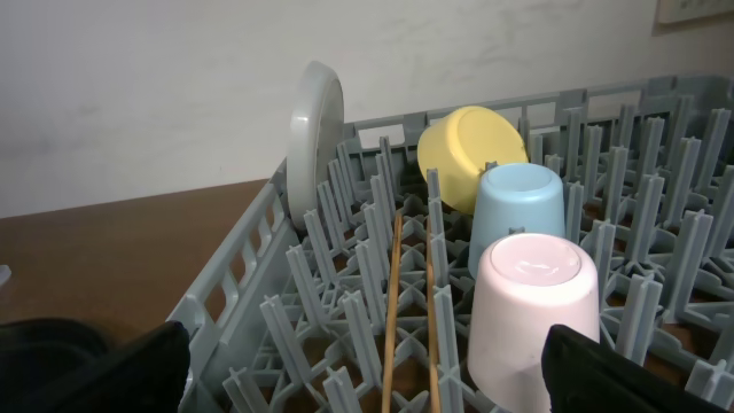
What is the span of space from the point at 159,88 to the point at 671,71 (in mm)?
797

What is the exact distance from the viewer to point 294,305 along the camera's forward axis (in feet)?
1.096

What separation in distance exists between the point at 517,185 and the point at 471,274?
0.092 m

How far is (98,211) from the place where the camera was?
0.713 meters

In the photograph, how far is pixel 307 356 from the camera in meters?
0.295

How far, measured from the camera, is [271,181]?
381 mm

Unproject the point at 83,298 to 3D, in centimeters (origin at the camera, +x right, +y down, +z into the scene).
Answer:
(-34.4, 11.5, 45.2)

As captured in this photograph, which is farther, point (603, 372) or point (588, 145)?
point (588, 145)

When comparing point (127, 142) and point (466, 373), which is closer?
point (466, 373)

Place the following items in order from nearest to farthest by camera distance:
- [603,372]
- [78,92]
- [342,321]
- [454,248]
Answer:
[603,372] → [342,321] → [454,248] → [78,92]

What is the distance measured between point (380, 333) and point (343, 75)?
0.424 m

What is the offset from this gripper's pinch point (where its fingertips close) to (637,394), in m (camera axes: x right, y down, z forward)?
(0.047, -0.003, -0.032)

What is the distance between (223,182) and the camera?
0.684 meters

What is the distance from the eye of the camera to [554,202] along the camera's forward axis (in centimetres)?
25.4

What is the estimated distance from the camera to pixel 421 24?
54.1cm

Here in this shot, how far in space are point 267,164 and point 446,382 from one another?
528 mm

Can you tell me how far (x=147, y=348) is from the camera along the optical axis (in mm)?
78

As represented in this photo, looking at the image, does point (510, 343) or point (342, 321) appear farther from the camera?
point (342, 321)

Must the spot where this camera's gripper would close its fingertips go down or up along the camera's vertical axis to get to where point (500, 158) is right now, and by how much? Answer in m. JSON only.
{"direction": "up", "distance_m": 0.081}

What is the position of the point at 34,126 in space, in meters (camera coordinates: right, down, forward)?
(-0.579, -0.138, 0.649)

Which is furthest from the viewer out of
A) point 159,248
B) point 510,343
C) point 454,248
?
point 159,248

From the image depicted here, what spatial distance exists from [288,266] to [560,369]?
0.313 meters

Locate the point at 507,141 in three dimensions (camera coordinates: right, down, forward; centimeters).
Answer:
(14.8, -6.5, 38.2)

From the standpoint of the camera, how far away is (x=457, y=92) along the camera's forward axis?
0.585 metres

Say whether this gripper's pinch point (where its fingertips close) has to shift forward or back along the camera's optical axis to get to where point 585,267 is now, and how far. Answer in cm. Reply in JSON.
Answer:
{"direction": "forward", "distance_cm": 8.9}

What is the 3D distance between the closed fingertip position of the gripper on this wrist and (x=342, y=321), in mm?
223

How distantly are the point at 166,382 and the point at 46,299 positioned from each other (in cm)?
53.3
